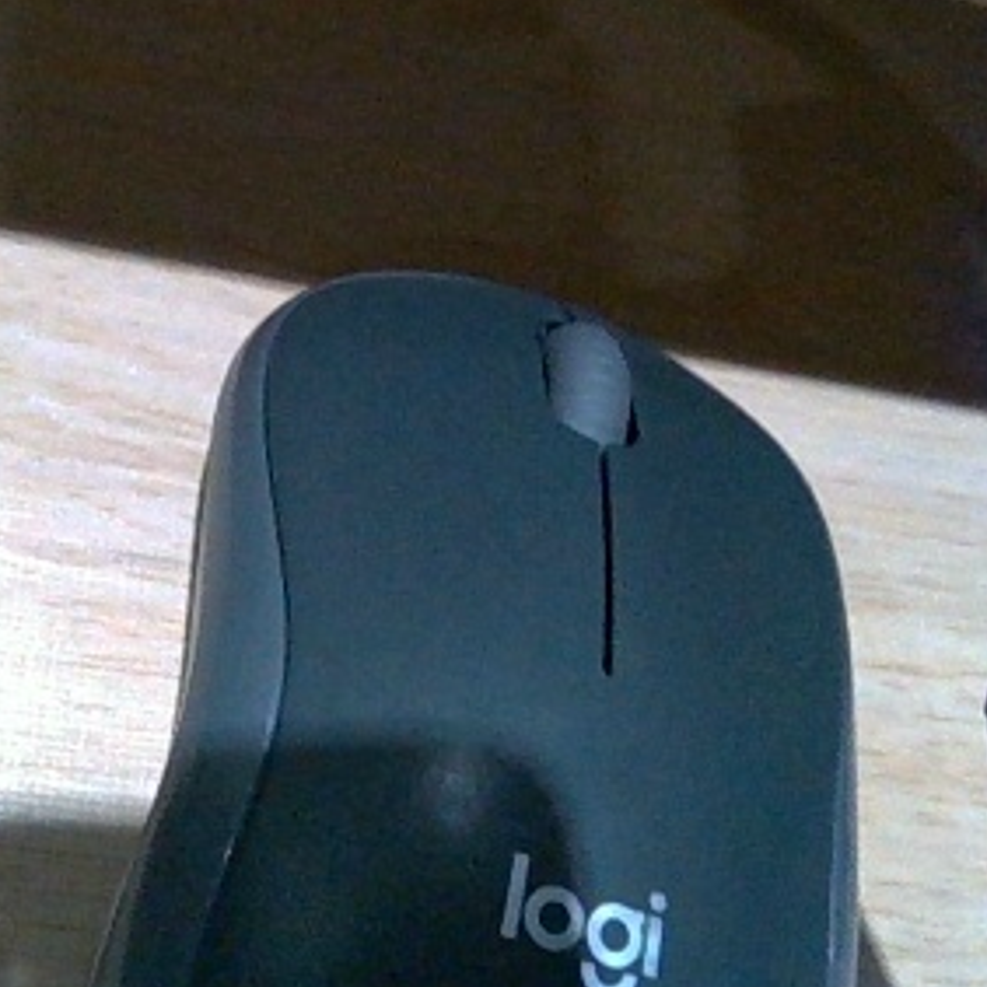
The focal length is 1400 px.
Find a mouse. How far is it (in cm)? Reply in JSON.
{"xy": [488, 911], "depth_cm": 8.8}
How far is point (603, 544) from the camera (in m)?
0.106
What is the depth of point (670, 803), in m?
0.095
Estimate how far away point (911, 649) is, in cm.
14.2
